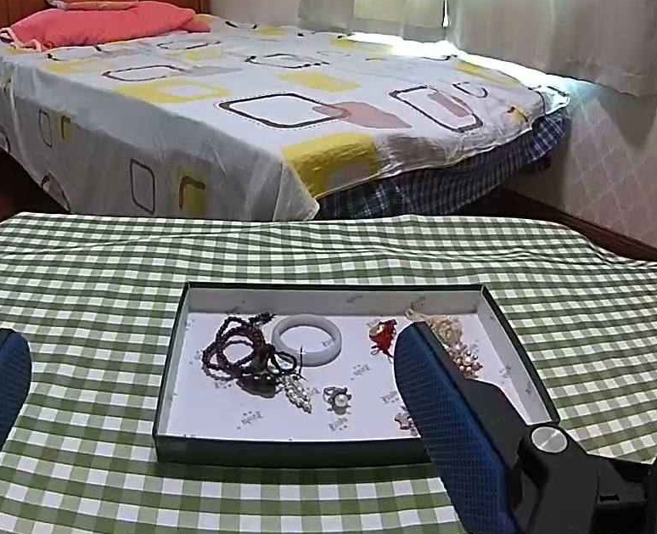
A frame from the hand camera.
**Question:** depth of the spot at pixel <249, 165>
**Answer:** 0.833 meters

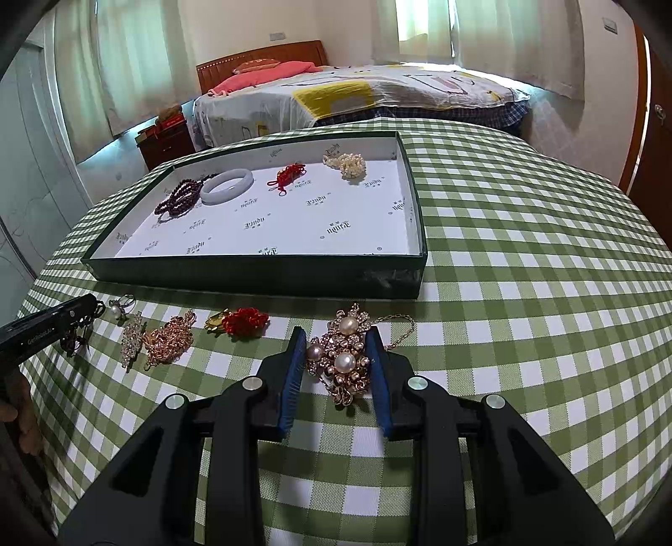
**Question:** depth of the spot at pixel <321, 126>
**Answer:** 0.476 meters

